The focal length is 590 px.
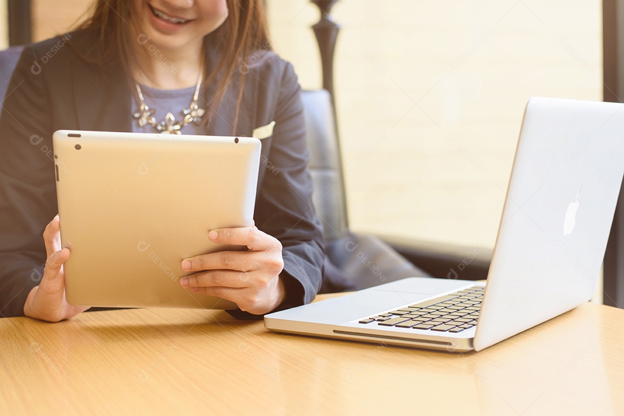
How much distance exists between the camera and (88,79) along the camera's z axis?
3.94 feet

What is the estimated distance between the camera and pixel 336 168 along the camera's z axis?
1745 millimetres

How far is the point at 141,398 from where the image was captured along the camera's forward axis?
0.52 m

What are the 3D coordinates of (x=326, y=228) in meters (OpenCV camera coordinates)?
(0.04, 0.06, 1.71)

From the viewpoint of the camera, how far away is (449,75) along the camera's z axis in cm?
269

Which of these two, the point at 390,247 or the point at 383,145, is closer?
the point at 390,247

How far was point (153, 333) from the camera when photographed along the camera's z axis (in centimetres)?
76

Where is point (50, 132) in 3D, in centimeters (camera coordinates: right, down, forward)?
(-53, -15, 121)

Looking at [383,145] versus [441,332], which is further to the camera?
[383,145]

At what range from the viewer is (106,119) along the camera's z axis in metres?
1.19

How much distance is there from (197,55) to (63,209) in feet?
2.44

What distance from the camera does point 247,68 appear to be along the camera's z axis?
52.5 inches

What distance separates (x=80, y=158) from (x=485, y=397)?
1.62 ft

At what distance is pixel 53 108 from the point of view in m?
1.20

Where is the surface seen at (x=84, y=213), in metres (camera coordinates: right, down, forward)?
(-0.27, 0.01, 0.70)

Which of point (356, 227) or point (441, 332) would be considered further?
point (356, 227)

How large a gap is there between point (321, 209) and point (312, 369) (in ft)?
3.65

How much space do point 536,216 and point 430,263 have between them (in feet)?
3.04

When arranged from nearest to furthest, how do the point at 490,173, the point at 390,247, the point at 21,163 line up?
the point at 21,163 < the point at 390,247 < the point at 490,173

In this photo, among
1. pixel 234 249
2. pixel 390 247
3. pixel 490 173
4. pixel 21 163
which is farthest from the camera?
pixel 490 173

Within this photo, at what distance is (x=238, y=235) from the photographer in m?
0.71

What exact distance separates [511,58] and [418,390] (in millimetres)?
2333

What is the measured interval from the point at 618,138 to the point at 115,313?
0.73 meters
